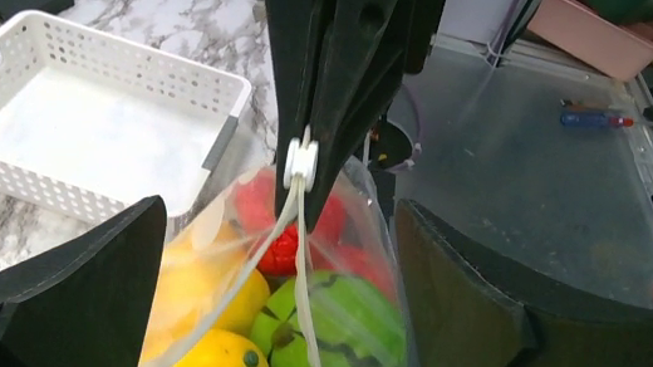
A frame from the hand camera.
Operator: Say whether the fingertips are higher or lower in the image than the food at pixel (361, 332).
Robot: higher
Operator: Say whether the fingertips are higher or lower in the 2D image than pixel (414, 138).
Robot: lower
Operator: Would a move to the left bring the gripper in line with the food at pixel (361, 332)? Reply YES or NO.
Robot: NO
